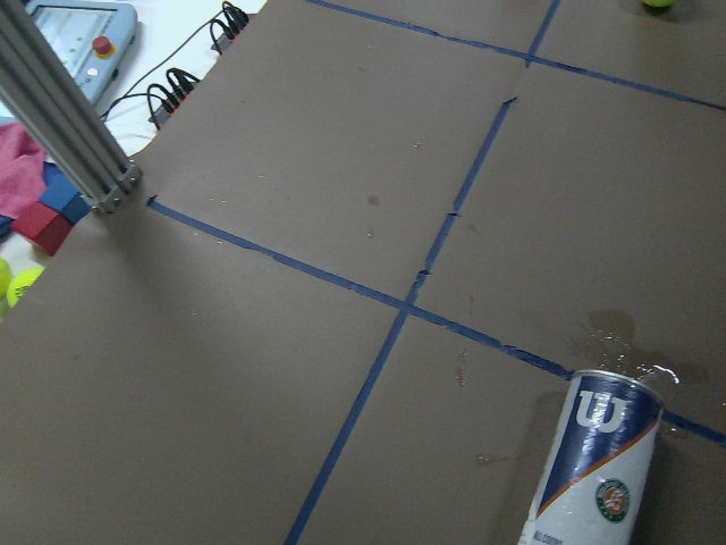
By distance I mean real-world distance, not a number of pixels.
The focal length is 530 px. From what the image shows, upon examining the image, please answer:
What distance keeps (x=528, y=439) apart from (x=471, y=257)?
0.641 feet

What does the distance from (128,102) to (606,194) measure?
0.734m

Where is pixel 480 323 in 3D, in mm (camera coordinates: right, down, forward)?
(119, 48, 536)

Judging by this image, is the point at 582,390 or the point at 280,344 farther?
the point at 280,344

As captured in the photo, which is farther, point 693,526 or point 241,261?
point 241,261

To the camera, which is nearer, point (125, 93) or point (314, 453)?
point (314, 453)

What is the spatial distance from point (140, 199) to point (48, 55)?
0.185 metres

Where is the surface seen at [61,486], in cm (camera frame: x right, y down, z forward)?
(-28.4, 19.9, 49.5)

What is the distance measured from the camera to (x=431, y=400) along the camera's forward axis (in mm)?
504

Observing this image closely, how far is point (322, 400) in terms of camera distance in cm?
51.3

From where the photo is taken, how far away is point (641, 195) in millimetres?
590

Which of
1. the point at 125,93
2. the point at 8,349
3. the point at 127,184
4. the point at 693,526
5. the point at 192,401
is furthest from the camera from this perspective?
the point at 125,93

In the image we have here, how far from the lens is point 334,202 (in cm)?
61.8

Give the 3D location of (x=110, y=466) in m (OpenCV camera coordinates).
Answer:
(-0.240, 0.181, 0.500)

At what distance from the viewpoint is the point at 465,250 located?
1.889 feet

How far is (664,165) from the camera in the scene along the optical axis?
0.605 m

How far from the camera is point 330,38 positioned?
0.748 metres

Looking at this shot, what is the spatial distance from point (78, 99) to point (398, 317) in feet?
1.327

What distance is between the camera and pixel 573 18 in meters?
0.727

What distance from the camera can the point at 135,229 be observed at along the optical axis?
623 millimetres

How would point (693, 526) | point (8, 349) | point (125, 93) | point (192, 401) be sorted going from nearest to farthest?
1. point (693, 526)
2. point (192, 401)
3. point (8, 349)
4. point (125, 93)

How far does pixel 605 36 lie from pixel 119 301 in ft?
2.294

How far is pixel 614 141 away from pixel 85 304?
63.6cm
